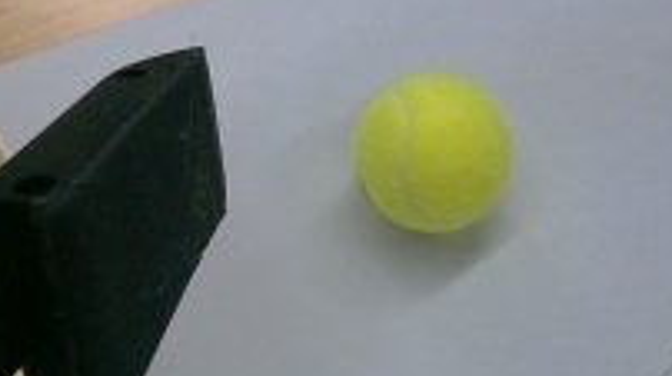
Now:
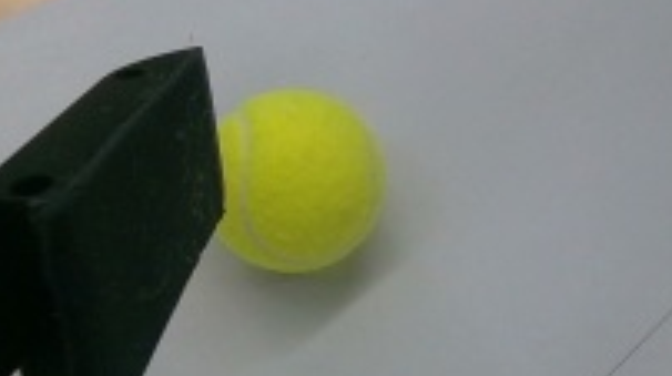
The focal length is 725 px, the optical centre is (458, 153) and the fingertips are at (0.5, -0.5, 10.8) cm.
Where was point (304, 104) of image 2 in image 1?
[453, 84]
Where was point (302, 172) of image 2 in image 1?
[454, 141]
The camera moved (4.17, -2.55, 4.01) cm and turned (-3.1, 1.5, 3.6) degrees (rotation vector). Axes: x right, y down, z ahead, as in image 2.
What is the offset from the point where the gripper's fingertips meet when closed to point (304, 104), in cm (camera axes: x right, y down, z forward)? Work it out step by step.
Same point in image 1: (453, 84)
Lens distortion: small
With the camera's turn undone = (453, 84) rotated by (3.1, -1.5, -3.6) degrees = (428, 45)
Shift in x = 428 - 304 = 124 px
Pixels from centre = 428 - 458 = -30 px
Depth = (focal length · move right - pixels from centre · move ahead) / shift = (725 · 4.17 - (-30) · 4.01) / 124 = (3023.25 - (-120.3)) / 124 = 3143.55 / 124 = 25.4 cm
Right of the camera = (x - centre x) · depth / focal length = (304 - 458) · 25.4 / 725 = -5.4 cm
Down from the camera = (y - centre y) · depth / focal length = (104 - 153) · 25.4 / 725 = -1.7 cm
Offset = (right, down, depth) - fingertips = (-5.4, -1.7, 25.4) - (0.5, -0.5, 10.8) = (-5.9, -1.2, 14.6) cm
If I closed now, would that point be between the fingertips? no
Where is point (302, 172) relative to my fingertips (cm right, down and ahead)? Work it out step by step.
Same point in image 1: (454, 141)
Lens distortion: small
With the camera's turn undone = (454, 141) rotated by (3.1, -1.5, -3.6) degrees = (433, 103)
Shift in x = 433 - 302 = 131 px
Pixels from centre = 433 - 458 = -25 px
Depth = (focal length · move right - pixels from centre · move ahead) / shift = (725 · 4.17 - (-25) · 4.01) / 131 = (3023.25 - (-100.25)) / 131 = 3123.5 / 131 = 23.8 cm
Right of the camera = (x - centre x) · depth / focal length = (302 - 458) · 23.8 / 725 = -5.1 cm
Down from the camera = (y - centre y) · depth / focal length = (172 - 153) · 23.8 / 725 = 0.6 cm
Offset = (right, down, depth) - fingertips = (-5.1, 0.6, 23.8) - (0.5, -0.5, 10.8) = (-5.6, 1.1, 13.0) cm
If I closed now, would that point be between the fingertips? no
